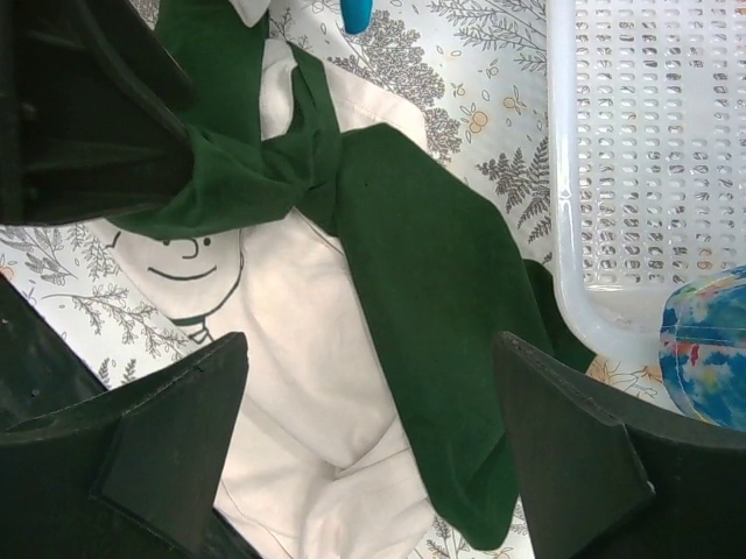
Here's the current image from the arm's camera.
<question>Distance from the jaw tips to the green shirt @ 431,291 along the approach axis? I need it in centimeters. Roughly is fine. Reply in plain English.</question>
<answer>9 cm along the approach axis.</answer>
<question>if the hand moves 3.7 cm straight ahead, does it still fall short of the white shirt @ 291,349</question>
<answer>Yes</answer>
<question>How far across, left or right, is the green shirt @ 431,291 from the jaws? I need it in centimeters. Roughly is fine. Reply in plain English.</question>
<answer>4 cm right or so.</answer>
<question>Operator check: the white shirt @ 291,349 left or right of TCP? Reply in plain English.</question>
<answer>Left, that's it.</answer>
